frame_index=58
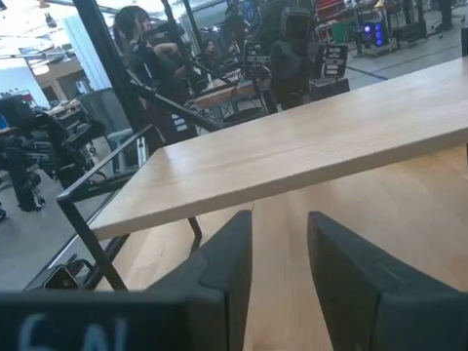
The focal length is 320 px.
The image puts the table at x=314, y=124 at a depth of thirty-two centimetres.
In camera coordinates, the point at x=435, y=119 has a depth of twenty-three centimetres.
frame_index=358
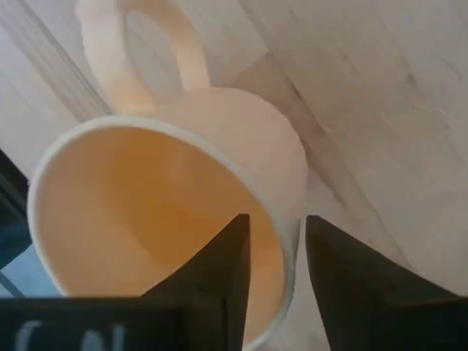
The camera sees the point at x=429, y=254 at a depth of seventeen centimetres.
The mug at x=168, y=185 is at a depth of seventeen centimetres.
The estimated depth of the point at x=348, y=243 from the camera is eight centimetres.
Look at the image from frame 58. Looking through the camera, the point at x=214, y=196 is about twenty-four centimetres away.
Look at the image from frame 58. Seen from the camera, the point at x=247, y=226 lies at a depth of nine centimetres.
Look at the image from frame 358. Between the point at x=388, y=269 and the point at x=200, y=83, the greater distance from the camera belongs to the point at x=200, y=83.
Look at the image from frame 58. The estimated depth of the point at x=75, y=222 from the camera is twenty-five centimetres.
